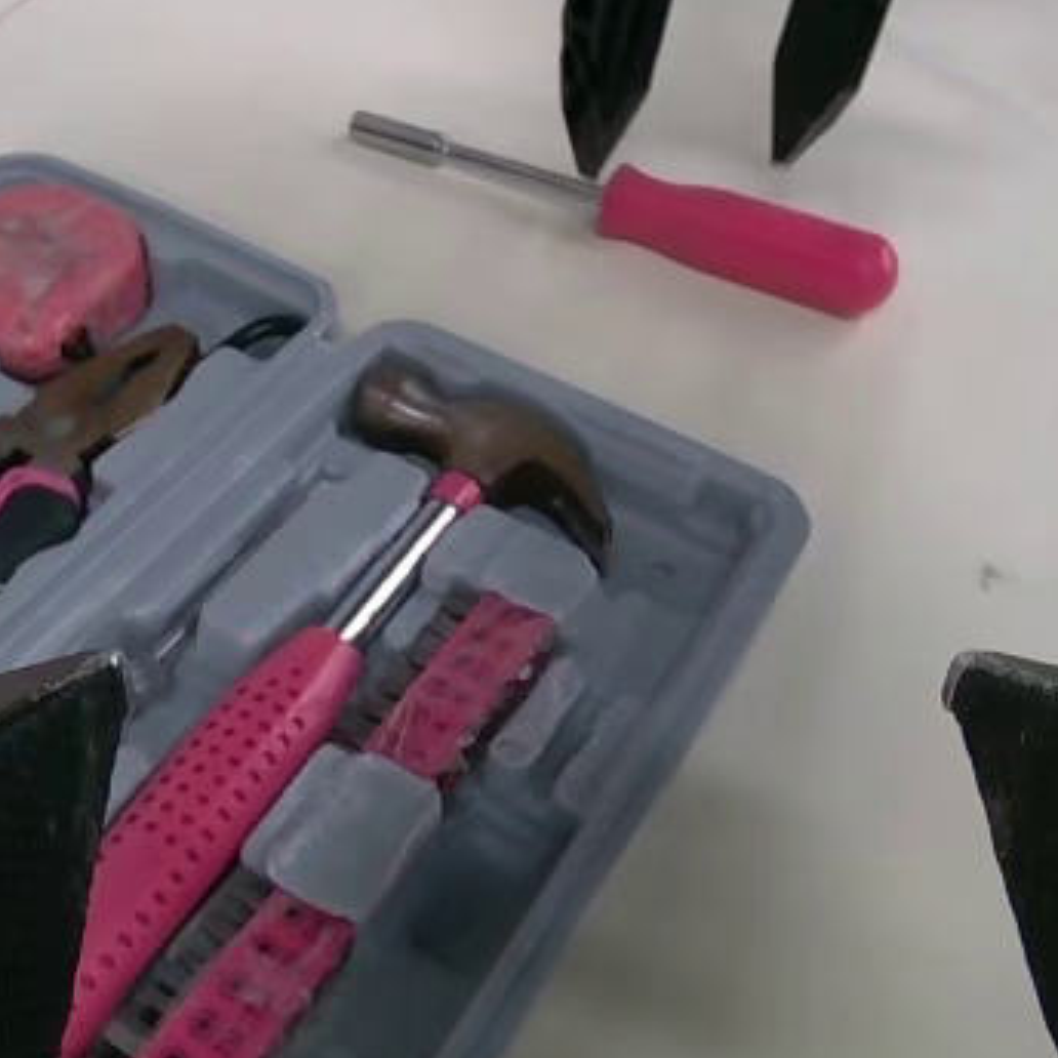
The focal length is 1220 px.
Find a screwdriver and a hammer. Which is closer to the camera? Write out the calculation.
Screwdriver: at (795, 256), depth ~ 34.7 cm
Hammer: at (502, 450), depth ~ 28.2 cm
Comparison: 28.2 < 34.7
Closer to the camera: hammer
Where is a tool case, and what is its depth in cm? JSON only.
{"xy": [241, 509], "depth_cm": 26.9}
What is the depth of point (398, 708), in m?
0.238
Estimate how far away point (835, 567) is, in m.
0.291
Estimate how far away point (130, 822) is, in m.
0.222
